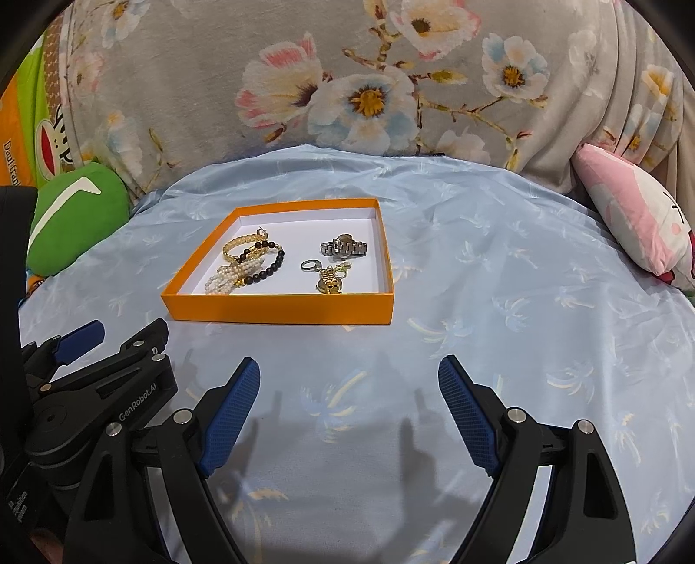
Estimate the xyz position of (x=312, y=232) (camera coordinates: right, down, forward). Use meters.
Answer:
(-0.048, -0.077, 0.341)

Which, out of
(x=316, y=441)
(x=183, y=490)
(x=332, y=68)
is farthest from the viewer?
(x=332, y=68)

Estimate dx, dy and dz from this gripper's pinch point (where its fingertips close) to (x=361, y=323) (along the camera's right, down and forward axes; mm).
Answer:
(8, -12, 82)

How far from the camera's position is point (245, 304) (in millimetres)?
202

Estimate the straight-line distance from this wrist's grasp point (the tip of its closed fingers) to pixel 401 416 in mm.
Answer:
52

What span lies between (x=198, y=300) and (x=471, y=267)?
264mm

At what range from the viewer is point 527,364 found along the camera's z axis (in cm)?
16.8

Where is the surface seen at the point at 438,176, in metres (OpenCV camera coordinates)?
(0.155, -0.201, 0.423)

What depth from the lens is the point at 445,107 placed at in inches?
16.46

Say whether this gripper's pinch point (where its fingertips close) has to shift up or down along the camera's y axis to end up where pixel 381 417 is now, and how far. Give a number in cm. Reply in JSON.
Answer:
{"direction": "down", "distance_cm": 3.9}

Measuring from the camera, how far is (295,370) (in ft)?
0.587

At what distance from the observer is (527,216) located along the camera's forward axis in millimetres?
372

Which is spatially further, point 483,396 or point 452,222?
point 452,222

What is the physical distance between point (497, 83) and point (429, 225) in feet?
1.244

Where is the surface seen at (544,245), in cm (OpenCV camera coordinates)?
(28.5, -6.8, 31.4)

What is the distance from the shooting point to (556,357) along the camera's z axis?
16.8 cm

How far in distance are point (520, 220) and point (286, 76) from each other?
1.594 feet

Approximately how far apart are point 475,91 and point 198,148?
1.933ft

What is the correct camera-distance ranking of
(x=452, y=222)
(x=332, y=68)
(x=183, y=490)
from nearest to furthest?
(x=183, y=490), (x=452, y=222), (x=332, y=68)

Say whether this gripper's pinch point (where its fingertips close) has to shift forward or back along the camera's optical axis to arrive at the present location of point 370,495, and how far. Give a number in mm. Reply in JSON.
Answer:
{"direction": "back", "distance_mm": 19}

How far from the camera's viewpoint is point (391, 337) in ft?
0.658

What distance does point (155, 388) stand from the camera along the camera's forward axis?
8.5 centimetres

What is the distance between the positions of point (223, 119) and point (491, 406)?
0.604 metres

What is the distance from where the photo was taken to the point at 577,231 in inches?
13.82

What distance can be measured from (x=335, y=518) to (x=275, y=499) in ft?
0.108

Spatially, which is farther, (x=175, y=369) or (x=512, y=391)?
(x=175, y=369)

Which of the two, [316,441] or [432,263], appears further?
[432,263]
